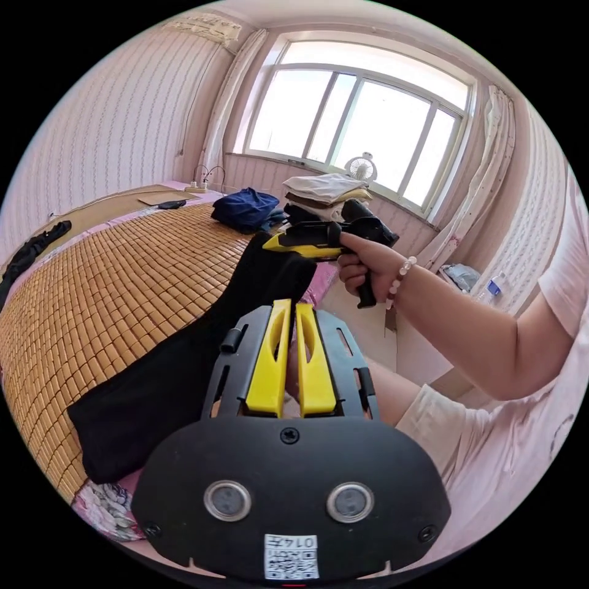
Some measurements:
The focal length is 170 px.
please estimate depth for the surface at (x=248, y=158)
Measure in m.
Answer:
1.585
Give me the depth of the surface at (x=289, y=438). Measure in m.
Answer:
0.049
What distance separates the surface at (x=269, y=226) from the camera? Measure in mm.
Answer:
901
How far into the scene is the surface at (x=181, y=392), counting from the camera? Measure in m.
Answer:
0.241
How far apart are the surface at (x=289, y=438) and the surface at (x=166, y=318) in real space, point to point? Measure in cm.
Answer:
41.9
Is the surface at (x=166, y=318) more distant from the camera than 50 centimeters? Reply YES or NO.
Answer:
NO
